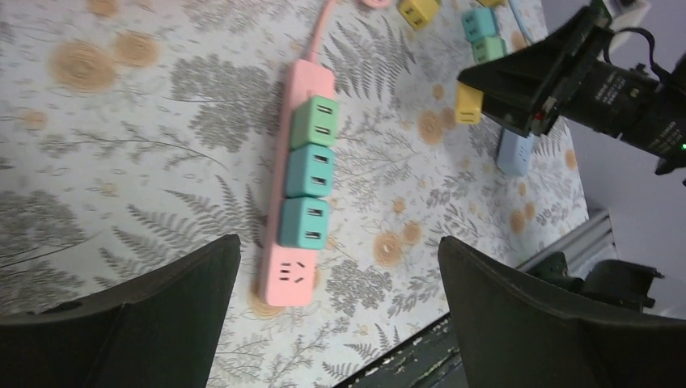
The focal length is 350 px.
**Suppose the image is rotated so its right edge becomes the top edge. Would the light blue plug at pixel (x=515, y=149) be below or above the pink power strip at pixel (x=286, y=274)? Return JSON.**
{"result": "above"}

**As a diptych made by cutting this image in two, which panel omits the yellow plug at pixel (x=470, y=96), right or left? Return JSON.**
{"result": "left"}

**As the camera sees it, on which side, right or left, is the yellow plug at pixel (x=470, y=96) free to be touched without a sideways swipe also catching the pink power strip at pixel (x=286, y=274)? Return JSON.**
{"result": "right"}

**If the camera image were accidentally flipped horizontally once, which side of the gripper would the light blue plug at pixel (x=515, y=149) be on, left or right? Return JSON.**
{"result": "left"}

